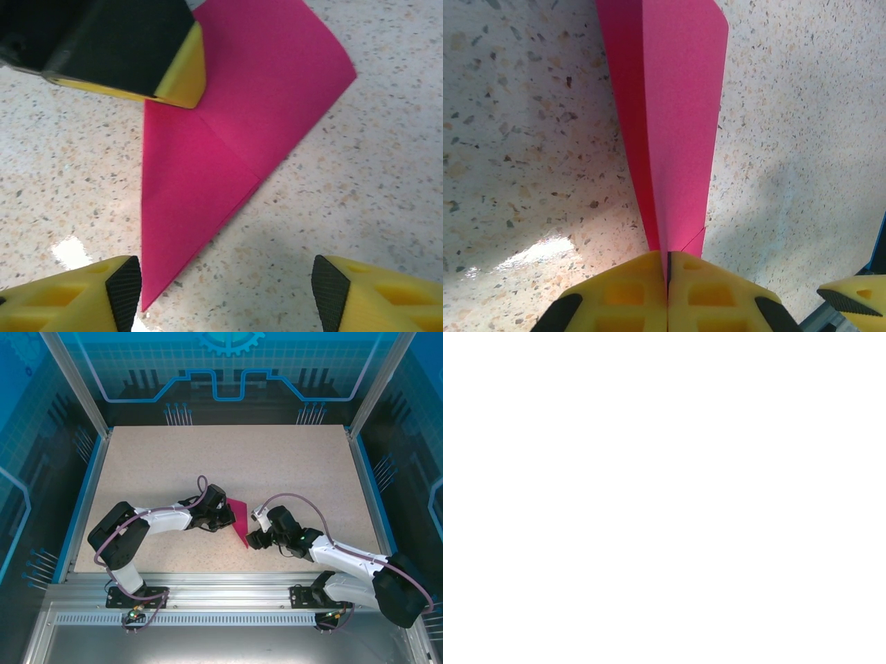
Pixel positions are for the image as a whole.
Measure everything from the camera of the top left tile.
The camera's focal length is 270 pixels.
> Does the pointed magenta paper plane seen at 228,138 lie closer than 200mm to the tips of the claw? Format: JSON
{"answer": true}
